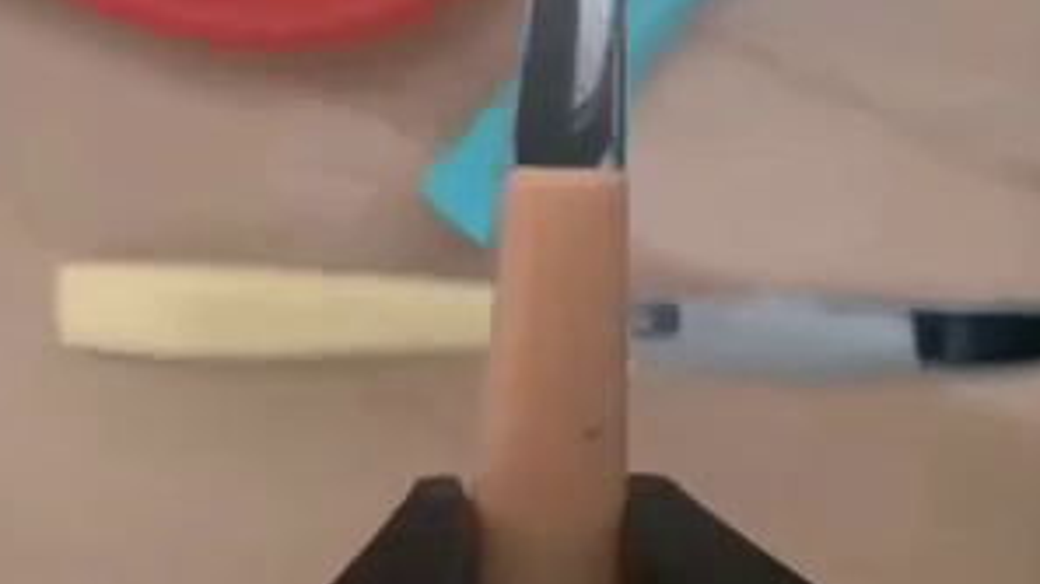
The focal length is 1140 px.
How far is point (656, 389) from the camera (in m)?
0.238
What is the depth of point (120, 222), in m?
0.241
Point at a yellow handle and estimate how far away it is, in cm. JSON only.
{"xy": [141, 309], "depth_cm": 24.1}
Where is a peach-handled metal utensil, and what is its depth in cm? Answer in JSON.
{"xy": [555, 414], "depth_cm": 10.0}
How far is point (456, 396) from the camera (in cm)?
23.9
